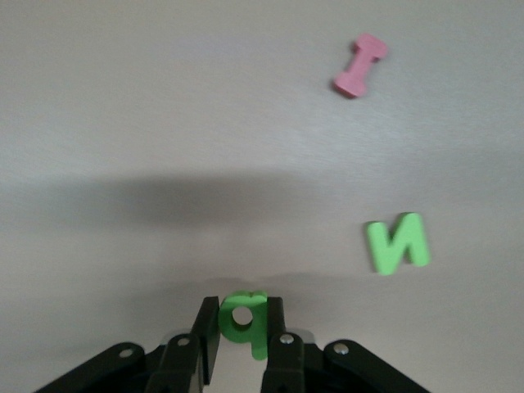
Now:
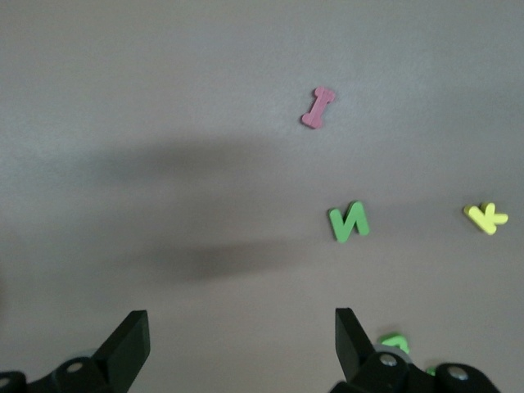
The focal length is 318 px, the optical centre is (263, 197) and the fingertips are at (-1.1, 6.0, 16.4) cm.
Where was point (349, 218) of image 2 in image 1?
[398, 238]
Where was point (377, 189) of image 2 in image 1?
[443, 196]
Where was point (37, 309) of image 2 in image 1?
out of view
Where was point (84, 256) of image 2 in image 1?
out of view
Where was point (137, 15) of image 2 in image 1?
out of view
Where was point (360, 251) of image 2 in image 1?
[413, 291]
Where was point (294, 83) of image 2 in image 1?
[326, 28]
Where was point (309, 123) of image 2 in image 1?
[346, 88]
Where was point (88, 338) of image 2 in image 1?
out of view
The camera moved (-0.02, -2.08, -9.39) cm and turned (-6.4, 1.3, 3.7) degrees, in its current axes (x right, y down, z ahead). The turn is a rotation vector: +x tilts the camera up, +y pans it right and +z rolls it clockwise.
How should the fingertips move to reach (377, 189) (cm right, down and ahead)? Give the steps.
Match in image 1: (443, 196)
Lens distortion: small
With the camera's turn undone = (443, 196) rotated by (6.4, -1.3, -3.7) degrees = (434, 149)
Parallax in x = 434 - 377 = 57 px
Pixels from centre = 434 - 263 = 171 px
Depth = (focal length * move right - pixels from centre * move ahead) / parallax = (318 * (-0.02) - 171 * (-9.39)) / 57 = (-6.36 - (-1605.69)) / 57 = 1599.33 / 57 = 28.1 cm
Right of the camera = (x - centre x) * depth / focal length = (377 - 263) * 28.1 / 318 = 10.1 cm
Down from the camera = (y - centre y) * depth / focal length = (189 - 197) * 28.1 / 318 = -0.7 cm
Offset = (right, down, depth) - fingertips = (10.1, -0.7, 28.1) - (-1.1, 6.0, 16.4) = (11.2, -6.7, 11.7) cm
Between the fingers? no
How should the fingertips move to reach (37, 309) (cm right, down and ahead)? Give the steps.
Match in image 1: out of view, so can't triangulate
Estimated depth ~ 29.4 cm
Right of the camera ~ -21.2 cm
Down from the camera ~ 10.4 cm
Offset = (right, down, depth) - fingertips = (-21.2, 10.4, 29.4) - (-1.1, 6.0, 16.4) = (-20.1, 4.4, 13.0) cm
Between the fingers? no
